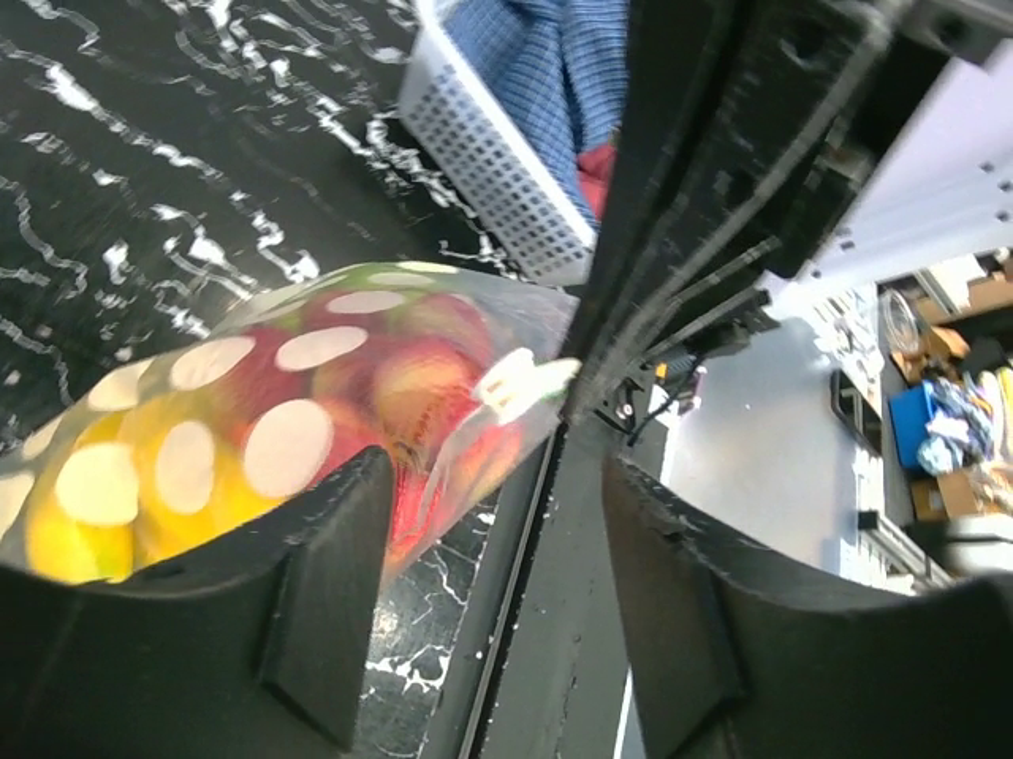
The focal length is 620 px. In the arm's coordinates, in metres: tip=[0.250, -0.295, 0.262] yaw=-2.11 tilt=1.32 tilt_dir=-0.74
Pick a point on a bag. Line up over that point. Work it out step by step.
Bag: pixel (405, 359)
Spot straight below the gripper: (445, 483)
Offset right in the picture ≈ -0.008 m
Offset up in the picture ≈ 0.039 m
Picture right, in the arm's axes = (cos(yaw), sin(yaw)) = (cos(-2.11), sin(-2.11)) = (-0.513, -0.858)
Picture up, in the arm's axes = (-sin(yaw), cos(yaw)) = (0.858, -0.513)
Move = offset right * picture right + offset up * picture up = -0.008 * (-0.513, -0.858) + 0.039 * (0.858, -0.513) = (0.038, -0.013) m
New position = tip + move = (0.250, -0.295) + (0.038, -0.013) = (0.288, -0.308) m
Distance to move = sqrt(0.038^2 + (-0.013)^2) = 0.040 m
Lined up before moving (within 0.02 m)? 0.040 >= 0.02, so no
